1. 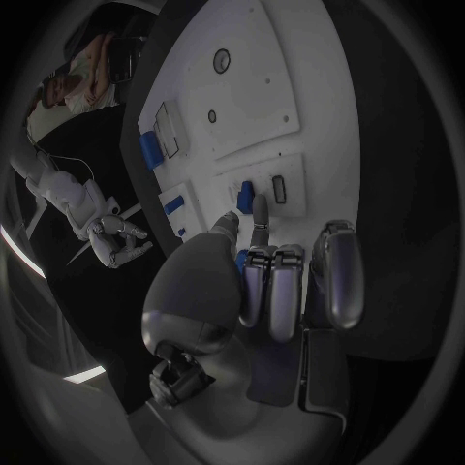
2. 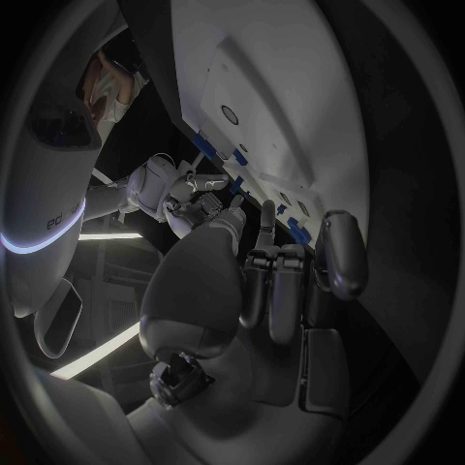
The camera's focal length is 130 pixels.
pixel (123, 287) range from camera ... 145.0 centimeters
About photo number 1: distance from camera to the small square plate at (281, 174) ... 11.5 centimeters
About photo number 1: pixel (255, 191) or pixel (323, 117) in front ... pixel (323, 117)
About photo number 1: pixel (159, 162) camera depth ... 21.8 centimeters
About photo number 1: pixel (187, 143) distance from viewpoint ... 17.0 centimeters
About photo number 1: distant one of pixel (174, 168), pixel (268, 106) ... pixel (174, 168)
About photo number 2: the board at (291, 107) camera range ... 6.1 centimeters
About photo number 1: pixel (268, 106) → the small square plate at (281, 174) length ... 5.2 centimeters
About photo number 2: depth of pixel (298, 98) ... 5.1 centimeters
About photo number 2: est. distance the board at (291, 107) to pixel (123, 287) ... 229.6 centimeters
